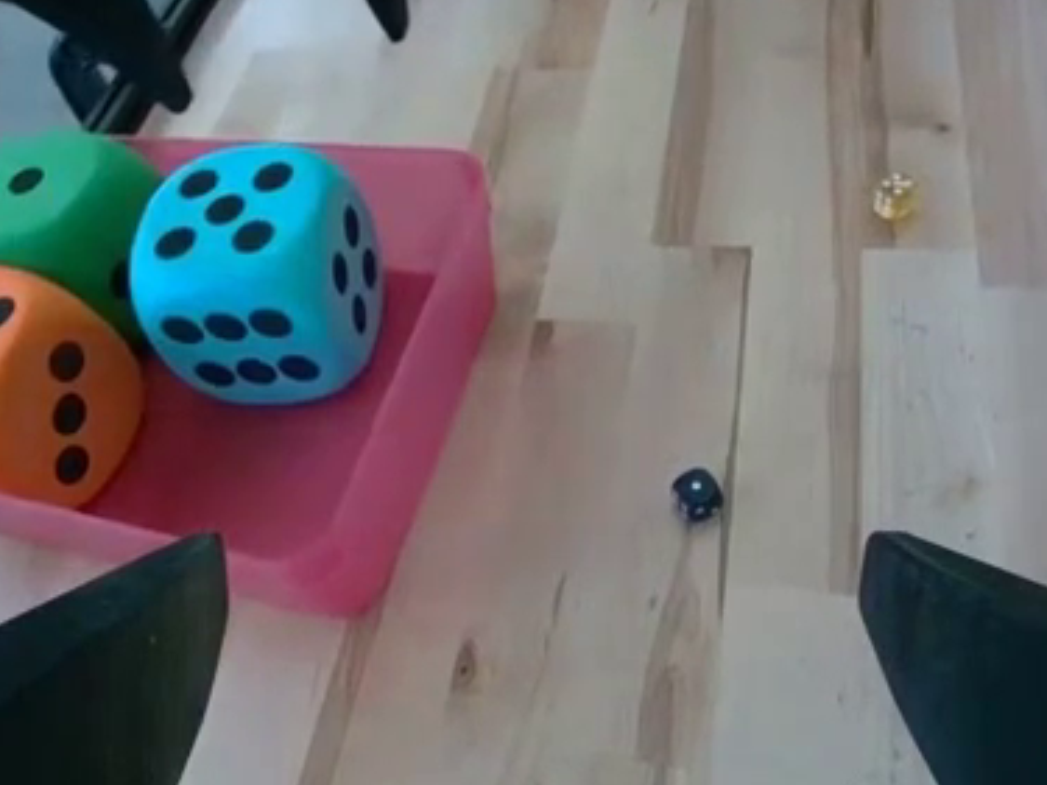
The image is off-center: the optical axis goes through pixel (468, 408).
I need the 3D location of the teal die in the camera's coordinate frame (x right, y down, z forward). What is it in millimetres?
(-77, -51, 331)

